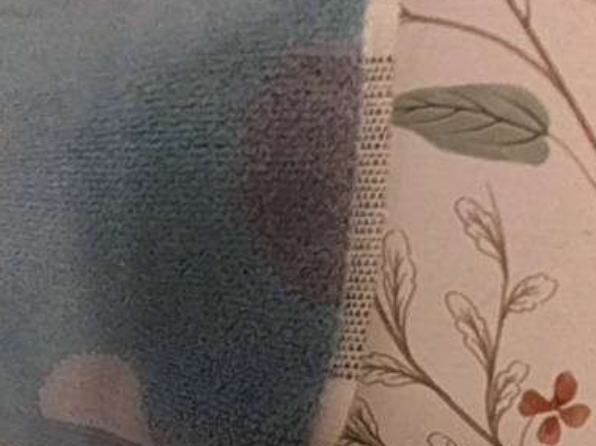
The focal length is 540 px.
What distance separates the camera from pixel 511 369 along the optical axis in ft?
0.276

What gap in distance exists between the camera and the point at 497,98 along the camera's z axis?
8.5 cm

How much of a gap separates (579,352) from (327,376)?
47mm

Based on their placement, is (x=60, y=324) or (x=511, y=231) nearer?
(x=511, y=231)

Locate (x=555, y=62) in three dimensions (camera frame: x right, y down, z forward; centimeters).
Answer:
(4.3, -2.7, 7.9)

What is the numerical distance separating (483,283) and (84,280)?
9.5 cm

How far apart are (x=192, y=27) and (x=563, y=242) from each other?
0.085 metres

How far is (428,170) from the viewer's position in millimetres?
91

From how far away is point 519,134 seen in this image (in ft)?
0.272

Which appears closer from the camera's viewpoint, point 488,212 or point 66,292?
point 488,212

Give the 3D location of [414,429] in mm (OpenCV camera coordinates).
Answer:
(22, 38, 92)

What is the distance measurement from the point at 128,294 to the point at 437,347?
0.234 ft

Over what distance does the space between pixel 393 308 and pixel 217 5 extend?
2.80 inches

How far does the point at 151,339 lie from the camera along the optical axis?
0.118 meters

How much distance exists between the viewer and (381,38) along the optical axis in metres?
0.093

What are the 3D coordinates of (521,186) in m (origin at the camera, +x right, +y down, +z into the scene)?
(0.037, -0.006, 0.083)

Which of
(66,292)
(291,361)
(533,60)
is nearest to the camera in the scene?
(533,60)

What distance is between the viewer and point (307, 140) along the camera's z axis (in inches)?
3.91

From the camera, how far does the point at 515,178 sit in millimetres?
84

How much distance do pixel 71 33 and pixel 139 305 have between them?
74 mm

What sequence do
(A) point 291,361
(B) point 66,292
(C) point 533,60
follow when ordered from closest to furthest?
(C) point 533,60 < (A) point 291,361 < (B) point 66,292

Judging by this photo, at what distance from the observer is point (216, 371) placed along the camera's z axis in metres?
0.110
